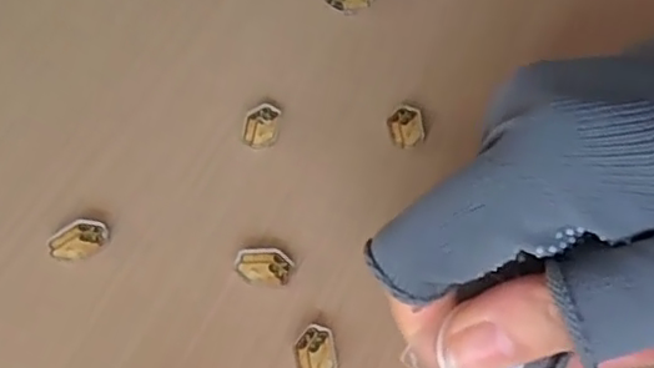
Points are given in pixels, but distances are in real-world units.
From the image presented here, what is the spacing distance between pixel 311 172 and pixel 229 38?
60 millimetres

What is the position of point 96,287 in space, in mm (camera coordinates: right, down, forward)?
(-64, 29, 206)

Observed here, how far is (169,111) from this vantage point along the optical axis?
241mm

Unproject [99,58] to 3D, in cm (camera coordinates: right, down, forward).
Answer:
(-7.7, -4.3, 25.3)

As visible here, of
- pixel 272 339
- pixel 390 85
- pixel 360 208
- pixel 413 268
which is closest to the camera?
pixel 413 268

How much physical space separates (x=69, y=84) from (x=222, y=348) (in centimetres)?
10.8

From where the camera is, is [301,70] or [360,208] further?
[301,70]

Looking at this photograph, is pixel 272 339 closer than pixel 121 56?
Yes

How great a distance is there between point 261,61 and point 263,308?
0.288ft

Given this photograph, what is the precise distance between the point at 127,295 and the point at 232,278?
0.029m

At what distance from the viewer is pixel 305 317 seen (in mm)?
203

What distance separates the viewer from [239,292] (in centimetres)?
20.6

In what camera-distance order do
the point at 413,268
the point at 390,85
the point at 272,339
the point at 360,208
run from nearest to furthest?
the point at 413,268 < the point at 272,339 < the point at 360,208 < the point at 390,85

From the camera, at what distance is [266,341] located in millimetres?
199

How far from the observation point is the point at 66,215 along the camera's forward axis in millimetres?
218

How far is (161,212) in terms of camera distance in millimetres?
219

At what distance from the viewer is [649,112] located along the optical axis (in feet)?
0.506

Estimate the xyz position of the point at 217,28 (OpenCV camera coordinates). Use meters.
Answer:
(-0.038, -0.054, 0.257)

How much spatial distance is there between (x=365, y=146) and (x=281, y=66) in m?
0.042

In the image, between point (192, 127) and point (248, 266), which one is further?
point (192, 127)

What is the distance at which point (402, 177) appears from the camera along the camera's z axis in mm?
226

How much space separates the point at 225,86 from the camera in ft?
0.805
